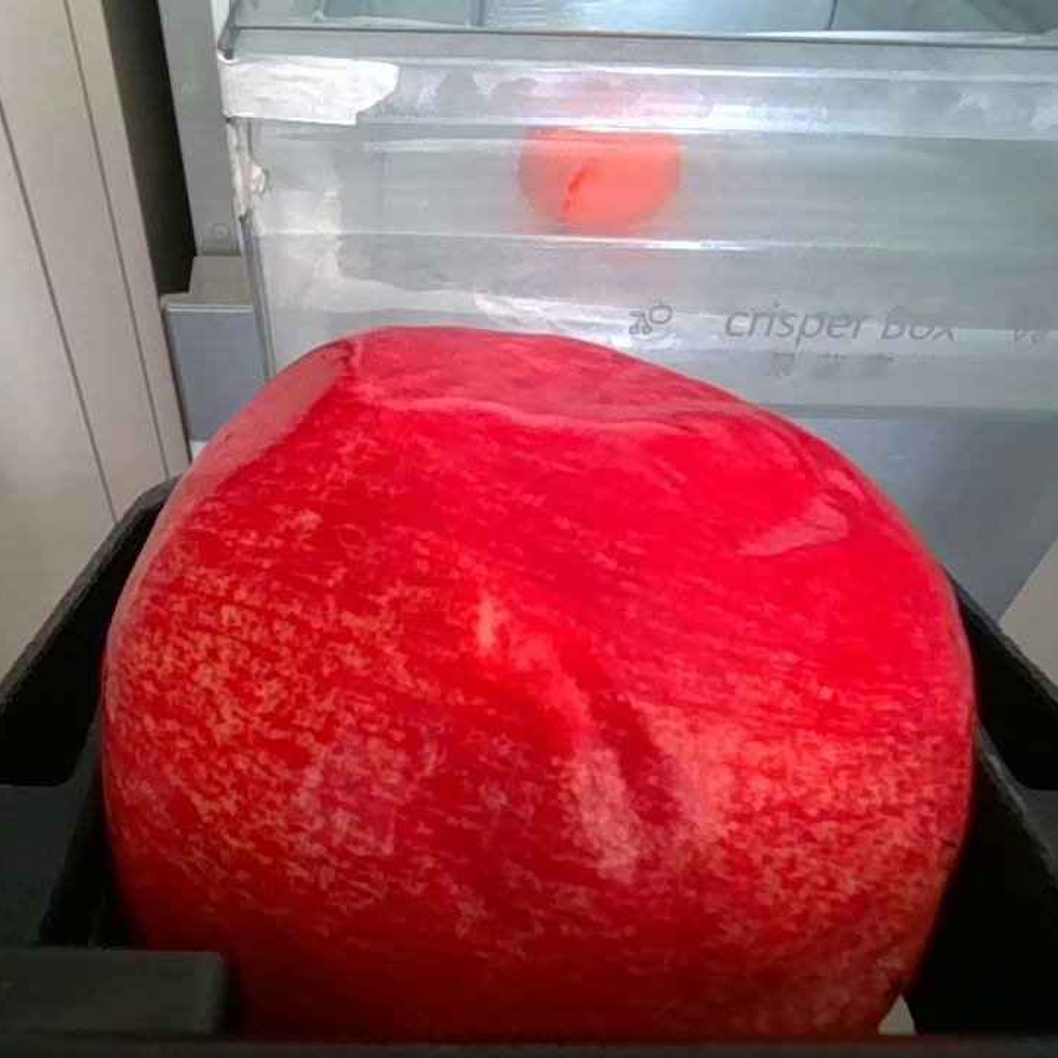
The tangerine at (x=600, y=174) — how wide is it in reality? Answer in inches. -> Just about 1.3 inches.
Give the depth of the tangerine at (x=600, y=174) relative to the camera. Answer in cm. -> 32.6 centimeters from the camera.
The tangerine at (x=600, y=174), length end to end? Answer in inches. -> Maybe 2.1 inches.
